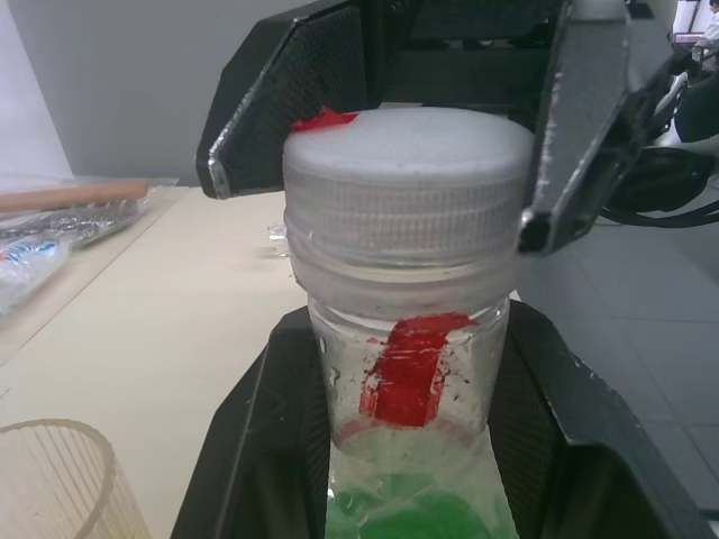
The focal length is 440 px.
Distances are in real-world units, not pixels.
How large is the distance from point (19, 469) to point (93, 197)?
0.446 m

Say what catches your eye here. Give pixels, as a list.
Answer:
- white cap (410, 168)

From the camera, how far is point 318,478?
64 millimetres

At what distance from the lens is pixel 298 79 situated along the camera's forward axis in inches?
2.65

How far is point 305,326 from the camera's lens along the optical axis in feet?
0.244

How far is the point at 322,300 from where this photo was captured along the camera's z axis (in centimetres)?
6.1

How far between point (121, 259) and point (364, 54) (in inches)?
16.97

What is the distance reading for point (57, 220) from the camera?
1.503ft

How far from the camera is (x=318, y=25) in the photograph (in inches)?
2.75

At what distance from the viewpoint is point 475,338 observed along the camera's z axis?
0.200 ft

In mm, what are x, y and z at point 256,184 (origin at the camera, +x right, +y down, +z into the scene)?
(-15, -12, 65)

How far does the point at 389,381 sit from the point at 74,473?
0.481 feet

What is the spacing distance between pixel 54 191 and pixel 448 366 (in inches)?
23.87

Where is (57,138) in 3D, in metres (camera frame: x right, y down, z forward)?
(-0.518, -0.227, 0.748)

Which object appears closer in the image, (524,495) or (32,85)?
(524,495)

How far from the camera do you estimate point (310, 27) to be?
0.222 feet

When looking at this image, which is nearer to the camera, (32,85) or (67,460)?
(67,460)
